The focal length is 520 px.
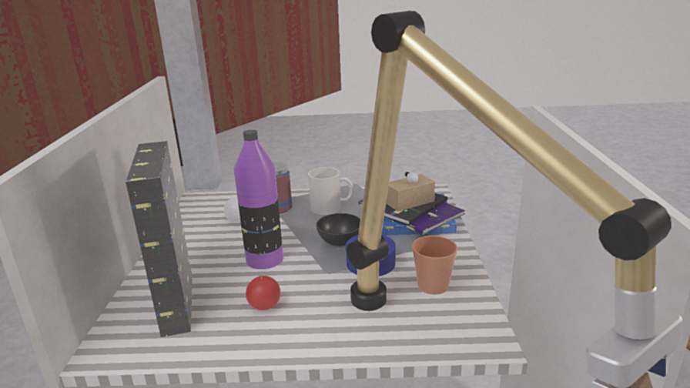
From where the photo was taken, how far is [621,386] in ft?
1.93

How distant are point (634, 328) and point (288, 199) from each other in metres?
0.96

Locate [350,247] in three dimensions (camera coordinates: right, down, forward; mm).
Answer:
(10, 102, 998)

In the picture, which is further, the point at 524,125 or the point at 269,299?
the point at 269,299

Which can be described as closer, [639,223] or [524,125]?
[639,223]

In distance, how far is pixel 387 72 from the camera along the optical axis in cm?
79.9

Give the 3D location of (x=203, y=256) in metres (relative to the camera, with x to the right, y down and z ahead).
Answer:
(-0.336, 0.149, 1.243)

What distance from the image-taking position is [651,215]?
579mm

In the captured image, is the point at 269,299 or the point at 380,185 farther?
the point at 269,299

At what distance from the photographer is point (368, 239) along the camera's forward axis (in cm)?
96.8

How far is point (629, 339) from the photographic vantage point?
623 mm

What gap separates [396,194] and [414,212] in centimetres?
6.5

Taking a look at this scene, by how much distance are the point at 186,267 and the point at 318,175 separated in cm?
50.0

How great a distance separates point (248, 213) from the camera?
112.7cm

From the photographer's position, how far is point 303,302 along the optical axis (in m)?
1.06

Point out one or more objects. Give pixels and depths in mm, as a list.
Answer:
- box [161, 236]: 899 mm
- bowl [338, 227]: 1314 mm
- bottle [258, 205]: 1116 mm

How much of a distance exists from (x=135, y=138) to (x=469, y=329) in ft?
2.86

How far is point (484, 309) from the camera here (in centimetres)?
102.1
